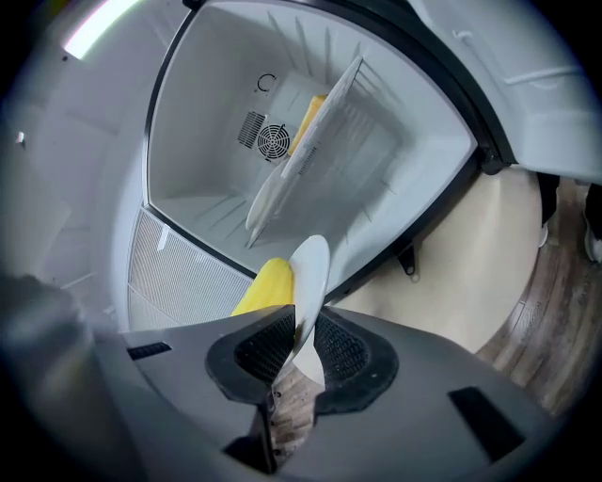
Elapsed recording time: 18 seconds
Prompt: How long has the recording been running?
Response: The recording has been running for 18 seconds.

Prompt: how far between the point at x=217, y=124 and the spot at x=265, y=286
(Unit: inches)
Response: 14.5 inches

Prompt: Does the point at x=377, y=180 sit beyond the 19 inches mark from the camera?
Response: No

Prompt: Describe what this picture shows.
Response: A grey gripper with black tips holds something white and yellow in front of an open white compartment that has a round vent in its back wall, with a beige rounded surface beside it.

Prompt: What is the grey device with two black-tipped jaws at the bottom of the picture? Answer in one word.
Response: Gripper

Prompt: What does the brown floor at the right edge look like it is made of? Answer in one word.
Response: Wood

